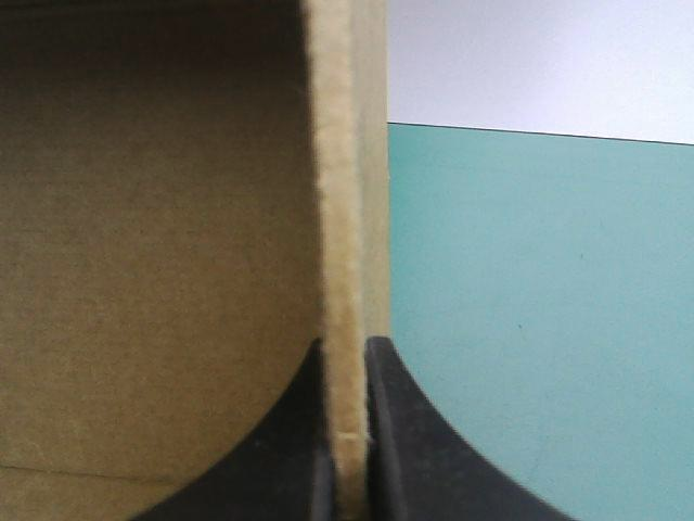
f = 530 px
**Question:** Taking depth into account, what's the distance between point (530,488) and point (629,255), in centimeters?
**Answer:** 21.9 cm

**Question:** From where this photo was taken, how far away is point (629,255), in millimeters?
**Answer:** 473 mm

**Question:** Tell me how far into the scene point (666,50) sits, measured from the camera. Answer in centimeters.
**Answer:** 56.7 cm

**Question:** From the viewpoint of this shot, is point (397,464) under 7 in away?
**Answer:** yes

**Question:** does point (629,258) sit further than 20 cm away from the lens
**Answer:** yes

